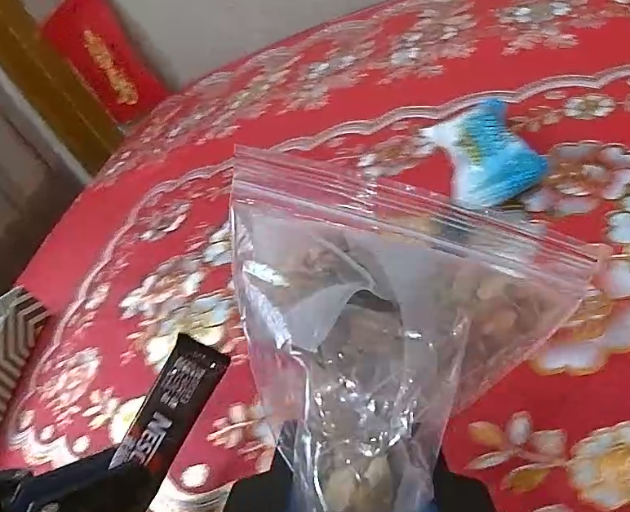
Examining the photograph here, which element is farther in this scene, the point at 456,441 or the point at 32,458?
the point at 32,458

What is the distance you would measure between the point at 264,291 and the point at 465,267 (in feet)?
0.166

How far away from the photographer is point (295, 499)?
90 millimetres

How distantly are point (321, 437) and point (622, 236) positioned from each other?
0.149 m

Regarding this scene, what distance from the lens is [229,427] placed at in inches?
8.37

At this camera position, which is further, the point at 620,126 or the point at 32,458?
the point at 32,458

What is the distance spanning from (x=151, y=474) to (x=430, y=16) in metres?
0.461

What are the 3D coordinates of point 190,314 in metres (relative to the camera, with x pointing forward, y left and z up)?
(0.290, 0.074, -0.033)

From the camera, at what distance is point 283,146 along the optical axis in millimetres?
387

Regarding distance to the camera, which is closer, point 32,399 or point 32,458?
point 32,458

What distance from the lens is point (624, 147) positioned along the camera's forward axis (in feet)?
0.677

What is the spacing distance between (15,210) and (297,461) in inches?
33.00

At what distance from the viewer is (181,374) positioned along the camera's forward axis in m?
0.178

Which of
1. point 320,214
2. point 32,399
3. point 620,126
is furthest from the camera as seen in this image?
point 32,399

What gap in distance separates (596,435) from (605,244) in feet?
0.269

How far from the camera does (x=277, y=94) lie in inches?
19.11

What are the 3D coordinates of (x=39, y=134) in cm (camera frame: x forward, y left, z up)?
(78.7, 49.4, 22.5)

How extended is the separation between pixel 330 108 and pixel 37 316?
0.310 m

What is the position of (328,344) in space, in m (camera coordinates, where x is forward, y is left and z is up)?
(0.117, -0.003, -0.021)

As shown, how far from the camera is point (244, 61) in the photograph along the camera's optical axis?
66.6 cm

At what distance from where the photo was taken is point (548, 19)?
0.340 meters

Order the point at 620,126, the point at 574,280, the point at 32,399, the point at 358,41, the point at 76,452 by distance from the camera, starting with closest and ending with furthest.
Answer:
the point at 574,280 < the point at 620,126 < the point at 76,452 < the point at 32,399 < the point at 358,41

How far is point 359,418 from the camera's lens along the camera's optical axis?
0.347ft
